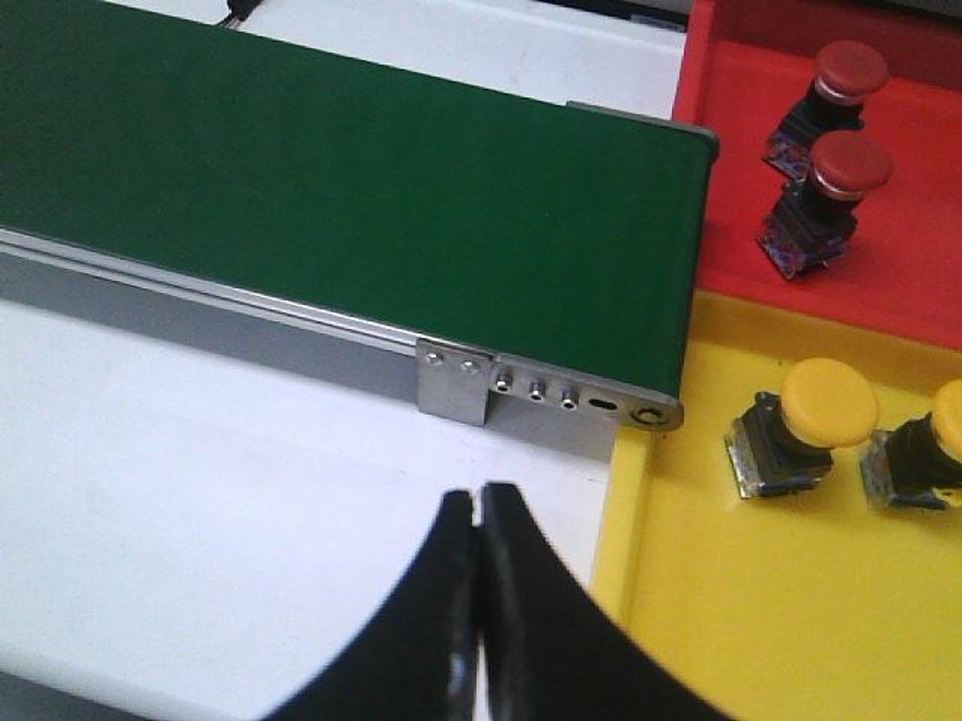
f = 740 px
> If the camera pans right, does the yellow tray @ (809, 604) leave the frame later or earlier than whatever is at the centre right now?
later
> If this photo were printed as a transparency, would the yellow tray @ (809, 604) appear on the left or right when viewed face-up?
right
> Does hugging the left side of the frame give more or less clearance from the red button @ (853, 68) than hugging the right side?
more
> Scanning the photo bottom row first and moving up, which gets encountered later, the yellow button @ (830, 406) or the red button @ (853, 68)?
the red button
